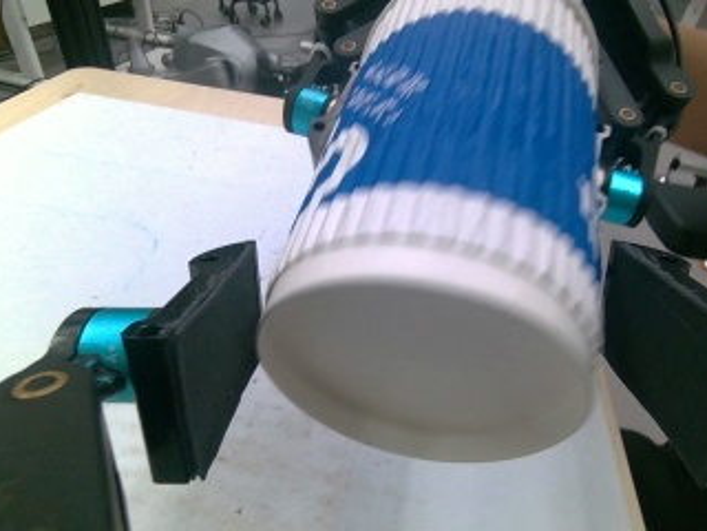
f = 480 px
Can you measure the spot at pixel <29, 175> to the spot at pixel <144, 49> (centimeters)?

Approx. 213.6 cm

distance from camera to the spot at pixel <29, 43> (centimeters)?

Approx. 185.2 cm

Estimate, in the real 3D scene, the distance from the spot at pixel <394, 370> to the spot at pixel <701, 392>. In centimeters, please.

Approx. 4.8 cm

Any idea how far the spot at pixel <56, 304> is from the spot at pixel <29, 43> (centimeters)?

Approx. 203.6 cm

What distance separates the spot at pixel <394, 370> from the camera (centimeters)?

Approx. 8.0 cm

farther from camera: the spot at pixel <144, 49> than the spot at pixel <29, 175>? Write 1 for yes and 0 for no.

1

